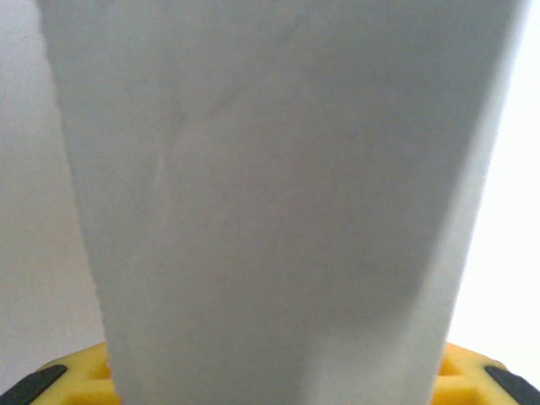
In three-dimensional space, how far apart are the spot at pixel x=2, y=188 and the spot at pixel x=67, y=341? approx. 5.1 centimetres
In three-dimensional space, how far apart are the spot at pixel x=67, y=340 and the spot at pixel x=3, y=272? approx. 3.0 centimetres
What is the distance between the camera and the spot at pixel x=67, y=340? approx. 9.9 centimetres
